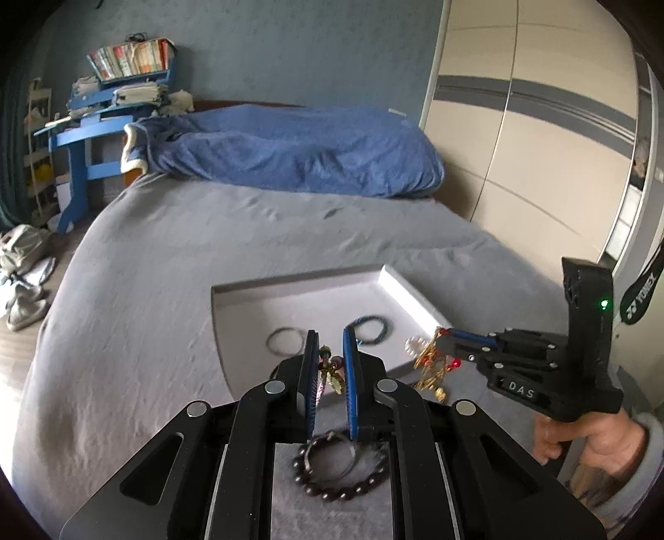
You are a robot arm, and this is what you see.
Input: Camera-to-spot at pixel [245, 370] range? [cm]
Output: 25.7 centimetres.
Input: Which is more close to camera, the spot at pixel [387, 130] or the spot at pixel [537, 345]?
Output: The spot at pixel [537, 345].
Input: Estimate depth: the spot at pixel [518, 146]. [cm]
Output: 106.5 centimetres.
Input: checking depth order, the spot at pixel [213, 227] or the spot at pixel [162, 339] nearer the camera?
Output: The spot at pixel [162, 339].
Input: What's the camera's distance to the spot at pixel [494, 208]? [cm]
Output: 132.8 centimetres.
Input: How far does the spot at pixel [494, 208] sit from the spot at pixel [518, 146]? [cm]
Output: 44.0 centimetres.
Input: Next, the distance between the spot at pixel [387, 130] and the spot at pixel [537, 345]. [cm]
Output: 113.7 centimetres.
